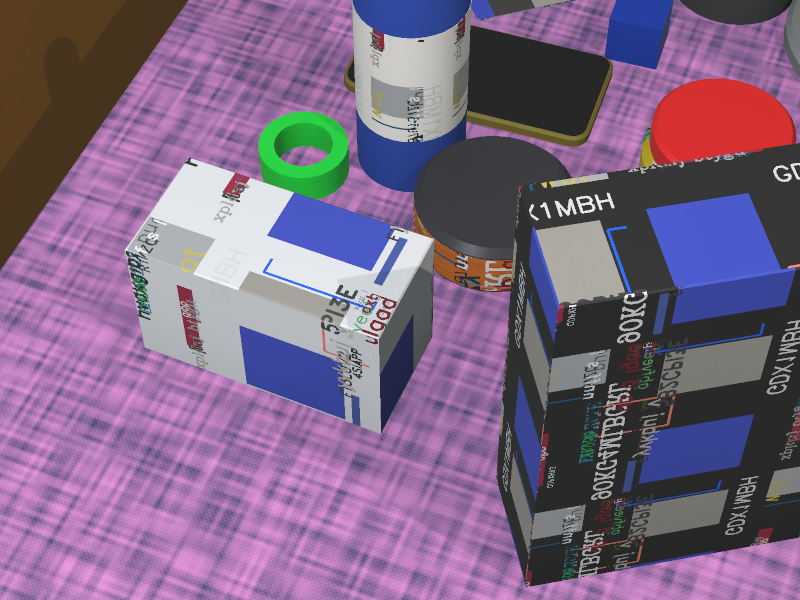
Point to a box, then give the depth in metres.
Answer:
(283, 292), 0.789 metres

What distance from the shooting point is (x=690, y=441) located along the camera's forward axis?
71.0 centimetres

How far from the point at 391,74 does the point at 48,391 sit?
0.234 metres

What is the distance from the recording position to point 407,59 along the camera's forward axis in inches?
33.56

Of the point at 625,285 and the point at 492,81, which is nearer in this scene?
the point at 625,285

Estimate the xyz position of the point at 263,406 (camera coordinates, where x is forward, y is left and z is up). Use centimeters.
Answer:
(84.7, 6.8, -5.3)

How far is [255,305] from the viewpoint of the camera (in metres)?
0.795

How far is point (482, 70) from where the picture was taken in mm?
977

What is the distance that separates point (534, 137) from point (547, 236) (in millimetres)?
325

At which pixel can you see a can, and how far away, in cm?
[478,206], 88.0 cm

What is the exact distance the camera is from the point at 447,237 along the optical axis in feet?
2.850

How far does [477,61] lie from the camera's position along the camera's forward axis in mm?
982

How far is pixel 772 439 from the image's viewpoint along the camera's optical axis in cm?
72.2

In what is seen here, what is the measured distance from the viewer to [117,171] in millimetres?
942

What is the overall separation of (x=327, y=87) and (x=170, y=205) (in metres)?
0.189

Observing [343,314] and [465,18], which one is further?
[465,18]

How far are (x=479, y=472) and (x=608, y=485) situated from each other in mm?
110

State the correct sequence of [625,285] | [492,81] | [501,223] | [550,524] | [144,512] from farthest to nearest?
1. [492,81]
2. [501,223]
3. [144,512]
4. [550,524]
5. [625,285]

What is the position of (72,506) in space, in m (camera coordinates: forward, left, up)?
(0.813, 0.156, -0.098)
